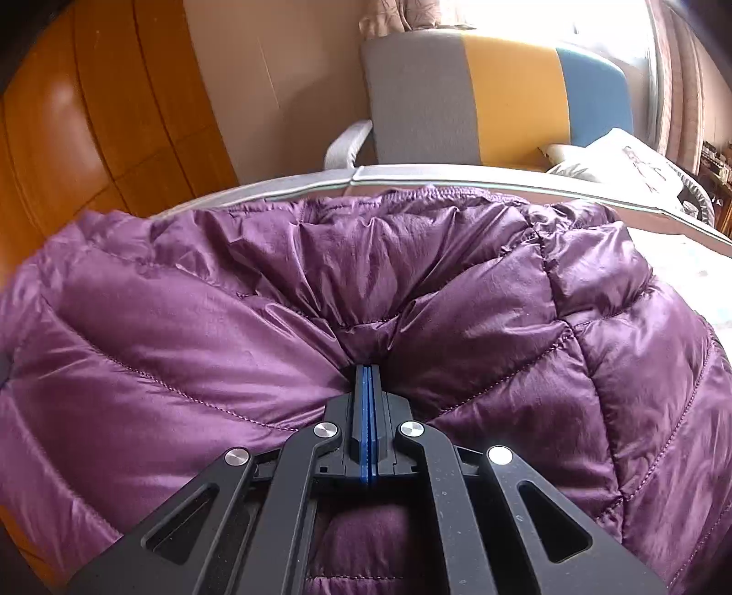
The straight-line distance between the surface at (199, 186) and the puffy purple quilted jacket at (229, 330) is 1465 mm.
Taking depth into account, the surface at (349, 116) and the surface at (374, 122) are 373 mm apart.
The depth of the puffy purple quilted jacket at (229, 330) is 119 mm.
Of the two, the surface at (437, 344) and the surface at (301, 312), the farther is the surface at (301, 312).
